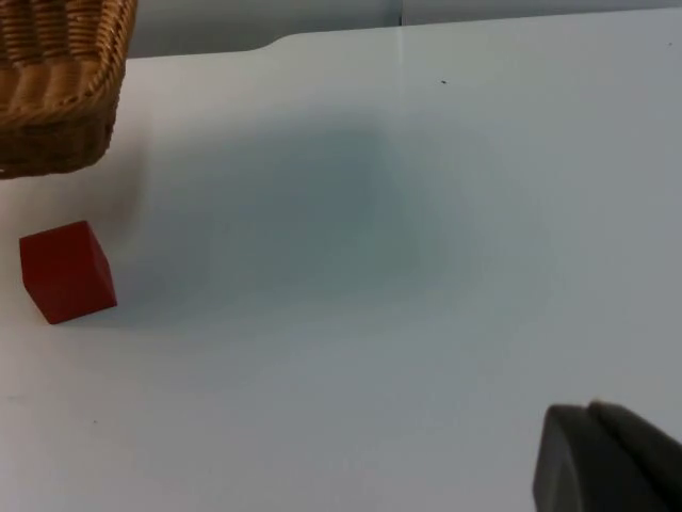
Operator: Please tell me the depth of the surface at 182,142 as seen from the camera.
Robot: approx. 626 millimeters
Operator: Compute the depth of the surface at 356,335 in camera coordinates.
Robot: approx. 470 millimeters
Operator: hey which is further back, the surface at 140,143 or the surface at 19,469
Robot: the surface at 140,143
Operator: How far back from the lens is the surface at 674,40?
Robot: approx. 698 millimeters
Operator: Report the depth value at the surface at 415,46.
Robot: approx. 714 millimeters
